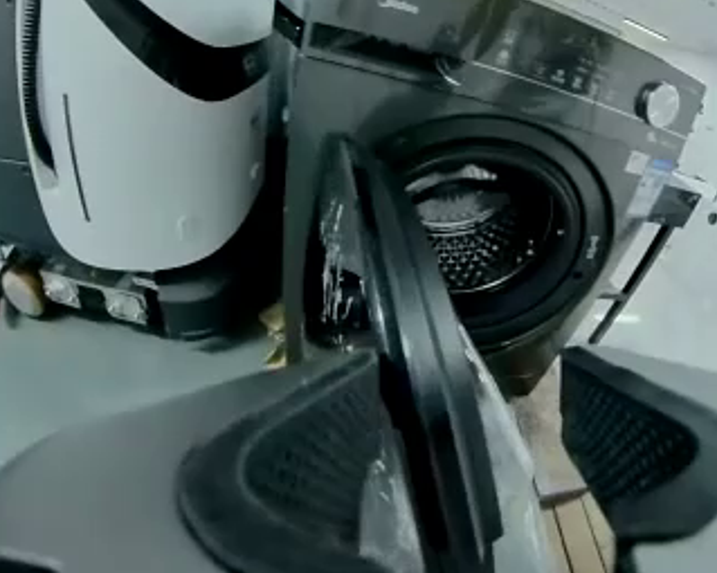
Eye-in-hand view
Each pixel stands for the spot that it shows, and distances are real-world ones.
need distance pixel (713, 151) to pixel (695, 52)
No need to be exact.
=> They're about 208 centimetres apart.
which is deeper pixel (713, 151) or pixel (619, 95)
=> Pixel (713, 151) is deeper.
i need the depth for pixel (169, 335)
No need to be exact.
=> Depth: 85 centimetres.
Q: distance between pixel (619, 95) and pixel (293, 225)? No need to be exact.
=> Estimated: 52 centimetres.
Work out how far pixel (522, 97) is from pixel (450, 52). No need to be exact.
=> Straight line: 11 centimetres.
